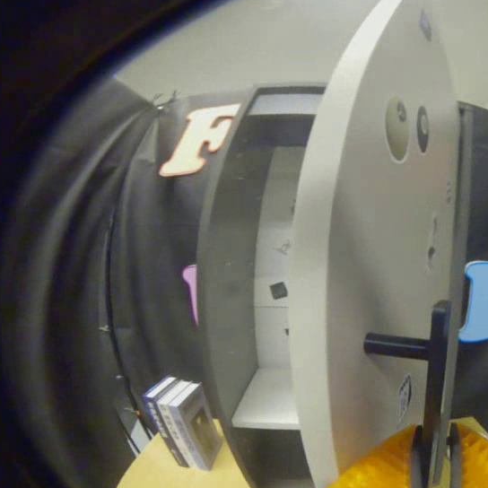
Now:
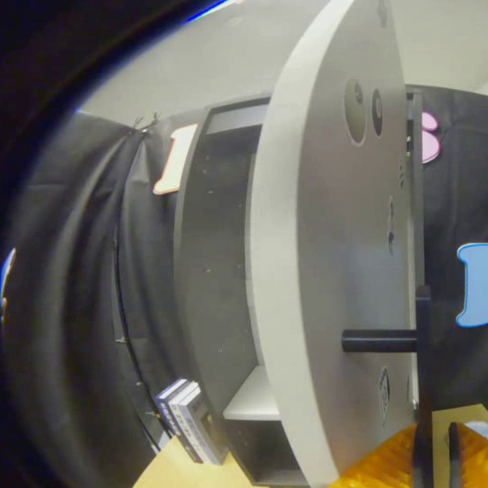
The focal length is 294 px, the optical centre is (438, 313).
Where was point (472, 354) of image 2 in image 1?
[468, 369]
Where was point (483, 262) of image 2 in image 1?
[487, 280]
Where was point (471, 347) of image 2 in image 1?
[468, 362]
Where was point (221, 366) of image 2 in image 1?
[231, 368]
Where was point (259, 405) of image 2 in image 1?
[273, 413]
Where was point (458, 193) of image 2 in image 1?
[469, 210]
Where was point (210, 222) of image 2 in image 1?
[234, 211]
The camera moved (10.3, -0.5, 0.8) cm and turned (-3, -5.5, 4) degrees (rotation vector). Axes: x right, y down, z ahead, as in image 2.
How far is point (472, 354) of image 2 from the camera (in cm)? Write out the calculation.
Same point in image 1: (468, 369)
Lens distortion: too large to triangulate
Depth ~ 111.8 cm
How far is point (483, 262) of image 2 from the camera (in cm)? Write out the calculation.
Same point in image 1: (487, 280)
Lens distortion: too large to triangulate
Depth ~ 103.6 cm
